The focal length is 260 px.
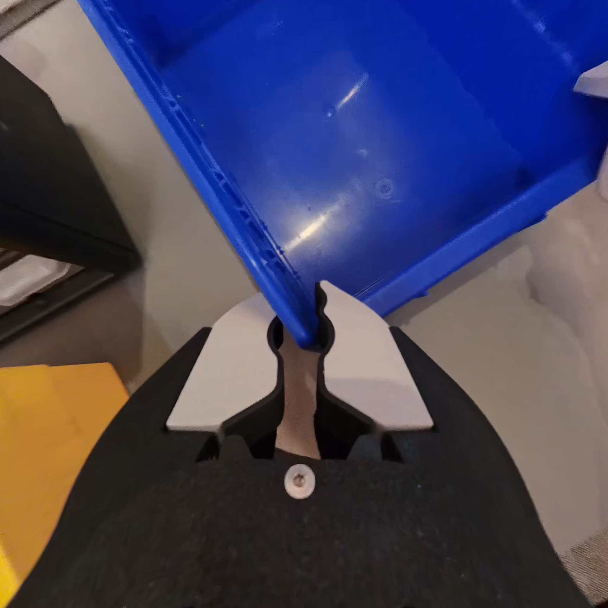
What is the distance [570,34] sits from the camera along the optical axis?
0.442ft

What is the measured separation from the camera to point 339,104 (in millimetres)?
200

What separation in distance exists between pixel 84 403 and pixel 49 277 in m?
0.080

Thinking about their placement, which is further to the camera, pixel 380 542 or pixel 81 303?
pixel 81 303

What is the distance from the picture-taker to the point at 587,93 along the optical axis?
0.132m

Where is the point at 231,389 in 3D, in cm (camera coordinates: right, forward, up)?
(-2.0, 7.1, -2.4)

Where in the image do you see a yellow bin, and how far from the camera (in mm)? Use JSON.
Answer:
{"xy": [49, 444], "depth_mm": 126}

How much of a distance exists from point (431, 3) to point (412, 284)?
8.23 inches

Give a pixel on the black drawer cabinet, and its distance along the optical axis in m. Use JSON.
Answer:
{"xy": [42, 184], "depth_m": 0.144}

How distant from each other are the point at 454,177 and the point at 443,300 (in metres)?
0.092

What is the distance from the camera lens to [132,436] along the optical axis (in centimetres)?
6.0

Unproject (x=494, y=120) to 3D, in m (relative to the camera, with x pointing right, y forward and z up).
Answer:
(0.140, 0.188, 0.135)

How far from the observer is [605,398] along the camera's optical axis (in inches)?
6.86

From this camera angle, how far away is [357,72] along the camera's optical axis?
201 millimetres

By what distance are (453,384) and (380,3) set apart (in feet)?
0.958

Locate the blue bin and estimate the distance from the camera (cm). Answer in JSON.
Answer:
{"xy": [378, 138], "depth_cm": 19.6}

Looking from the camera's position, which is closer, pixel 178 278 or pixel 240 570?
pixel 240 570

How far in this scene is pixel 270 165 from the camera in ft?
0.661

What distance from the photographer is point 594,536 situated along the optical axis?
0.170m

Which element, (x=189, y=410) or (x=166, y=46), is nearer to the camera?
(x=189, y=410)
